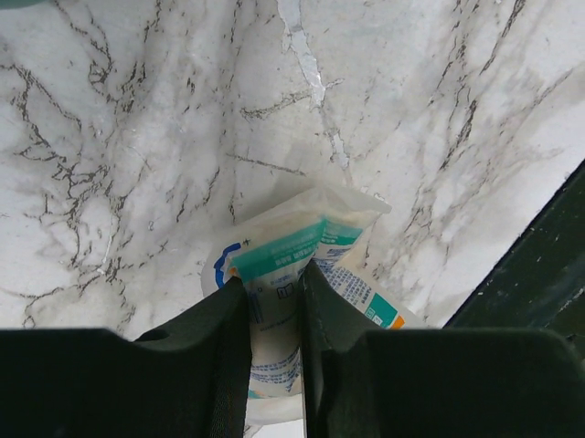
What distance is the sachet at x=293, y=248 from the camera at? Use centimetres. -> 12.8 centimetres
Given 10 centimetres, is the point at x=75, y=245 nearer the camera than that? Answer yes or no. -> no
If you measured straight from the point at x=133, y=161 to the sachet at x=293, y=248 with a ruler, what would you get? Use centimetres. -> 6.7 centimetres
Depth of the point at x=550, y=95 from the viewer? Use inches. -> 5.8 inches
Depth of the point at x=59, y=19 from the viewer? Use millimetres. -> 107 millimetres
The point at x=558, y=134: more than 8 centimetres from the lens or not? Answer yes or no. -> yes
